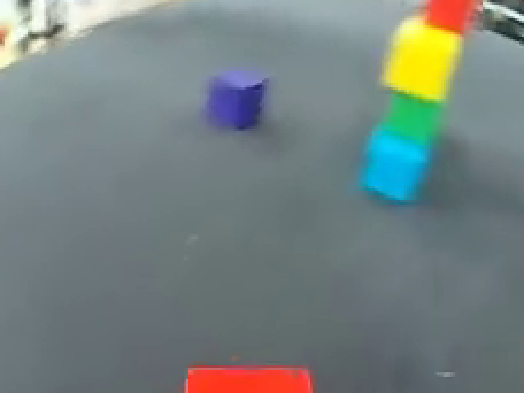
Suppose two grippers wait at opposite side edges of the image. Which one, right or left, has the shorter reach to the yellow cube at (424, 51)?
1. left
2. right
Answer: 2
To slide the green cube at (414, 120) toward the purple cube at (235, 95), which way do I push it, right or left, from the camera's view?
1. right
2. left
Answer: 2
Of the two sideways gaps around the blue cube at (394, 175), is the gap to the left border the smaller one?
1. yes
2. no
Answer: 2
One person says the yellow cube at (424, 51) is left of the purple cube at (235, 95) in the camera view; another says right. Which word did the mistaken person use: left or right?
1. left
2. right
Answer: 1
Measuring x from the photo's centre, increasing to the left, is the green cube at (414, 120)'s horizontal error negative or positive?
1. positive
2. negative
Answer: 2
